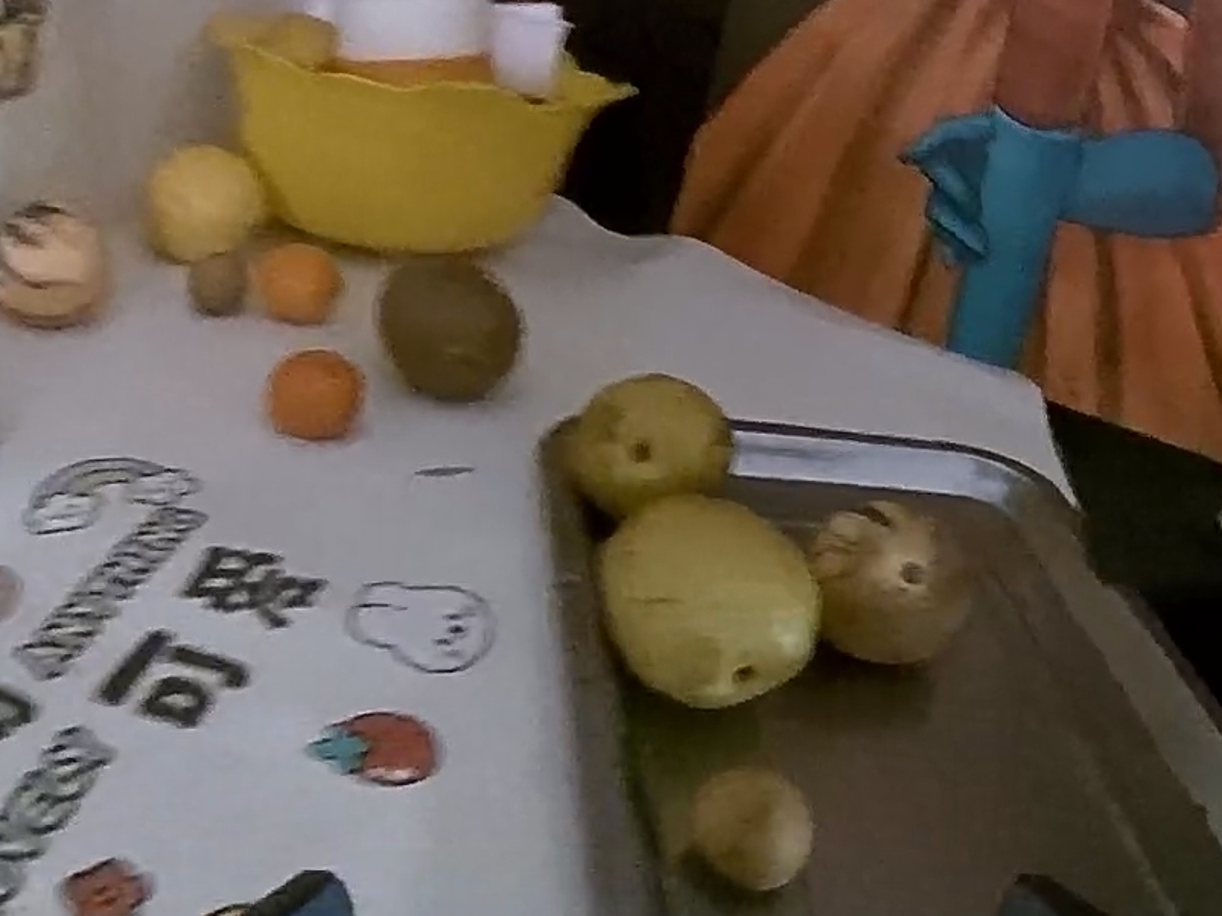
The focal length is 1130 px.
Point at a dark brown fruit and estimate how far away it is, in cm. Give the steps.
Location: (448, 324)
Opposite edges: (378, 330), (522, 330)
Apparent span = 522 - 378 = 144 px
True span ~ 5.4 cm
Depth = focal length * true span / apparent span = 1130 * 5.4 / 144 = 42.4 cm
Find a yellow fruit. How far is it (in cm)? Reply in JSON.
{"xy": [204, 203], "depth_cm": 45.0}
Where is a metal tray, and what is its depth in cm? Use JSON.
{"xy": [1091, 626], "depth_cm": 37.7}
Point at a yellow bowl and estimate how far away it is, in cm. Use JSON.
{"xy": [407, 146], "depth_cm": 46.7}
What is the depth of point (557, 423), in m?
0.403
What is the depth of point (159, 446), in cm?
34.3
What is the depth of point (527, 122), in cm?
47.9
